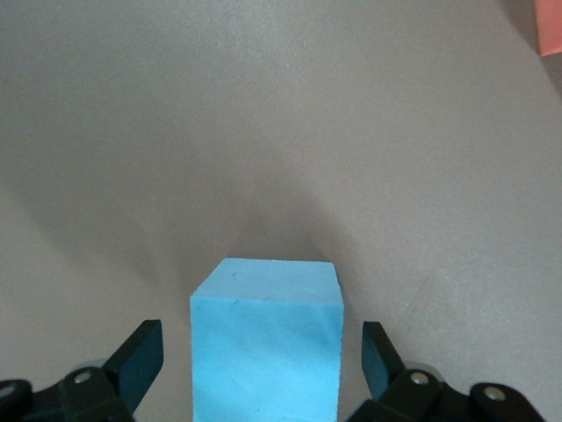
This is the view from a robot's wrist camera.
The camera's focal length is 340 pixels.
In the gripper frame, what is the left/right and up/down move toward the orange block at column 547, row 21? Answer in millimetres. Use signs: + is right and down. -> (+135, -153)
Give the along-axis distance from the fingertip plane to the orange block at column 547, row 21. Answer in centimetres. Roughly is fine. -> 1
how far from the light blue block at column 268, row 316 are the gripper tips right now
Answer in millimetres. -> 38
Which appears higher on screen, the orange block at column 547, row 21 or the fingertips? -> the orange block at column 547, row 21
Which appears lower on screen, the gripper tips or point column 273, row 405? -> point column 273, row 405
